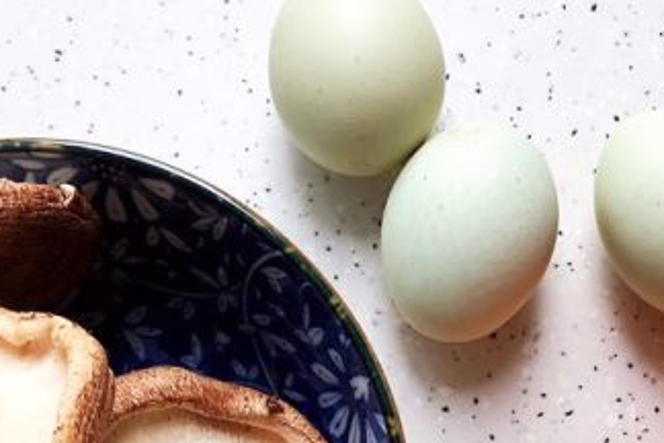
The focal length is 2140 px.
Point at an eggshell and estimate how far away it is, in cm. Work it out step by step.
Position in the image: (468, 232)
Endpoints: (433, 339), (505, 126)
Apparent size = √((505 − 433)² + (339 − 126)²) = 225 px
Real size ≈ 5.3 cm
Depth = focal length × real size ÷ apparent size = 2140 × 5.3 ÷ 225 = 50.4 cm
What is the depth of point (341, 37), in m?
0.503
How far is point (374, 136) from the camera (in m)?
0.512
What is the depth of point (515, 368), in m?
0.538
